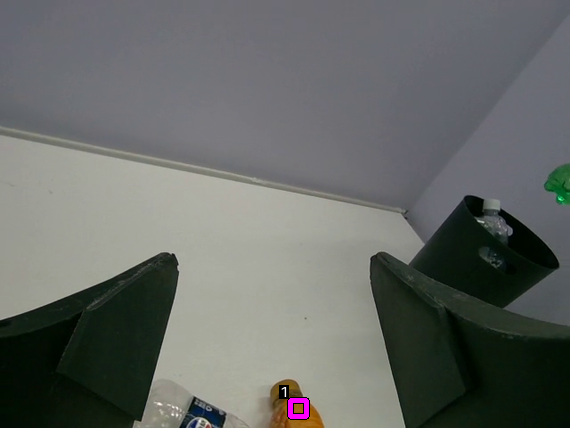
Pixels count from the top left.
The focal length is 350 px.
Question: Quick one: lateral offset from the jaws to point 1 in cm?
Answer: 2 centimetres right.

